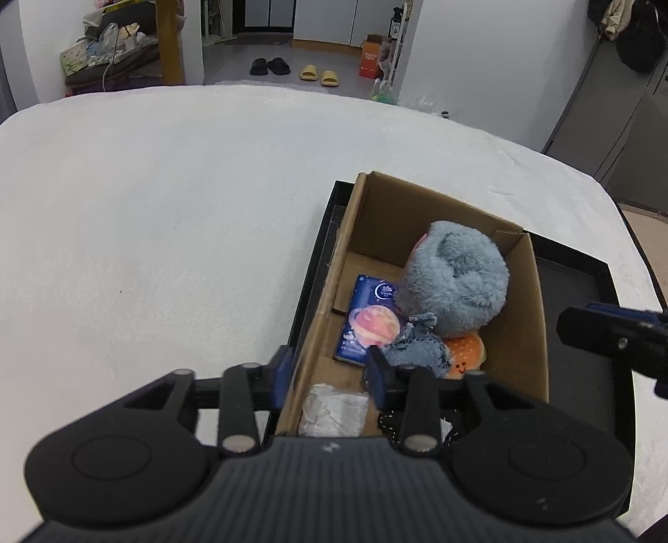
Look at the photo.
1. Find a cardboard box. Give the pixel, then the depth in metres.
(434,205), 0.230 m
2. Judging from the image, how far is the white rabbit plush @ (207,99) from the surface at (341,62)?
White rabbit plush not visible
3. Where in the image do you see a denim pouch, and how far from the camera (in metres)?
(415,348), 0.204 m
4. Guess how far the dark blue tissue pack is from the lens.
0.225 m
